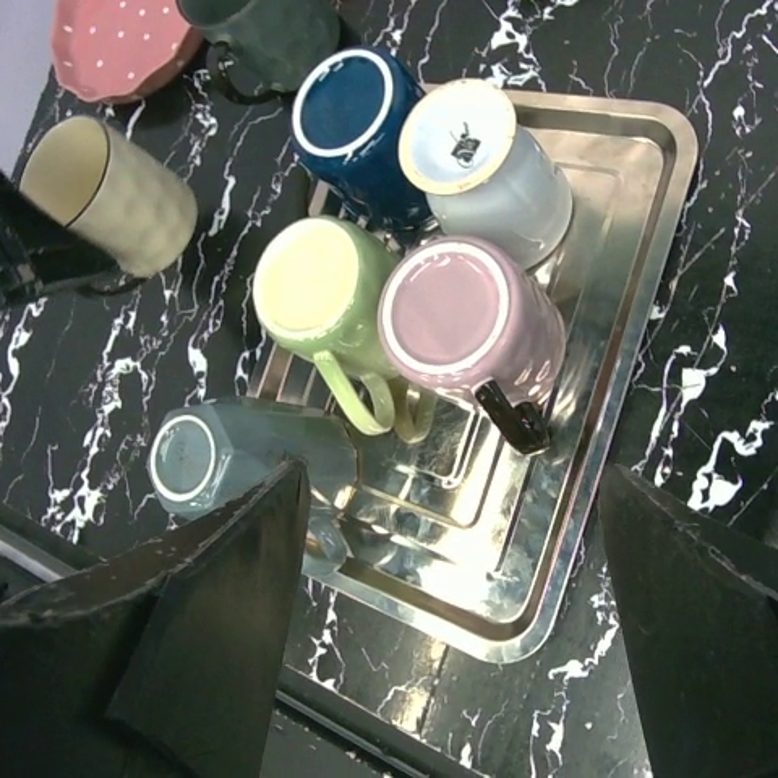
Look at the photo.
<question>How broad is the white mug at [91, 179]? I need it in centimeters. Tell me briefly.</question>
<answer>The white mug at [91, 179]: about 7 cm.</answer>
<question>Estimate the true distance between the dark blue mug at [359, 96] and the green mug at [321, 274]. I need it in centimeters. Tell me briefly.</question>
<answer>Roughly 11 cm.</answer>
